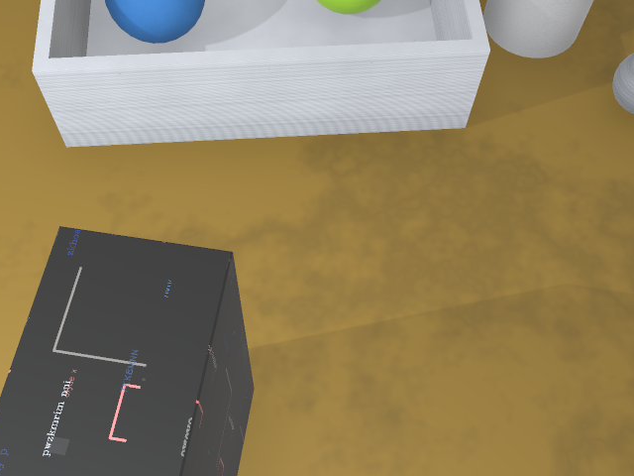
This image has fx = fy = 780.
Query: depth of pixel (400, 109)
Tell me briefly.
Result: It's roughly 49.0 cm from the lens.
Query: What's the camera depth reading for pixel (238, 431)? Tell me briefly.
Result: Pixel (238, 431) sits about 37.9 cm away.
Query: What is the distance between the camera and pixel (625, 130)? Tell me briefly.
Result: About 51.5 cm.
